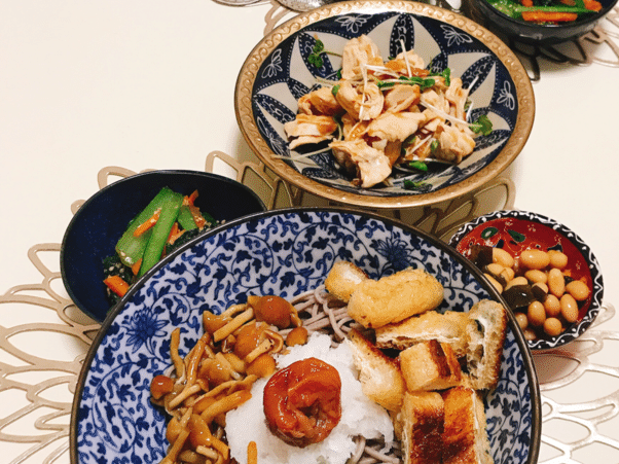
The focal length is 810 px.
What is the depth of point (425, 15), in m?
0.546
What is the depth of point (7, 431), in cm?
42.0
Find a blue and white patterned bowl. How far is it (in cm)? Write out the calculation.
Position in the image: (391, 35)
Edges: (237, 93), (533, 99)
Apparent size = √((533 - 237)² + (99 - 93)²) = 296 px
Physical size ≈ 19.0 cm
Distance from the camera = focal length · physical size / apparent size = 810 · 19.0 / 296 = 52.0 cm
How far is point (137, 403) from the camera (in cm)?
39.6
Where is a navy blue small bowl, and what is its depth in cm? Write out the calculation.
Position in the image: (120, 212)
Edges: (61, 265), (225, 177)
Apparent size = √((225 - 61)² + (265 - 177)²) = 186 px
Physical size ≈ 10.9 cm
Distance from the camera = focal length · physical size / apparent size = 810 · 10.9 / 186 = 47.5 cm
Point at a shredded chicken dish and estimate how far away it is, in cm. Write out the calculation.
Position in the image: (385, 115)
Edges: (298, 111), (477, 128)
Apparent size = √((477 - 298)² + (128 - 111)²) = 180 px
Physical size ≈ 11.3 cm
Distance from the camera = focal length · physical size / apparent size = 810 · 11.3 / 180 = 50.9 cm
